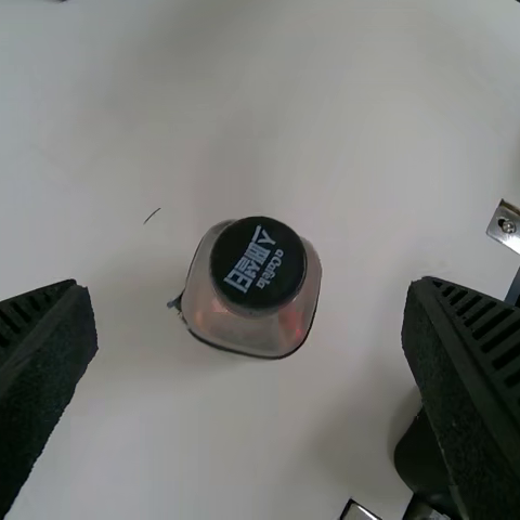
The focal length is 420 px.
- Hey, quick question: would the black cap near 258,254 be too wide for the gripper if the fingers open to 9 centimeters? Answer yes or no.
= no
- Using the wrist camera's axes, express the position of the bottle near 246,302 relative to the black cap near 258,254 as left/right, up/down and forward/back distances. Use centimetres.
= left by 0.4, down by 1.8 and back by 0.5
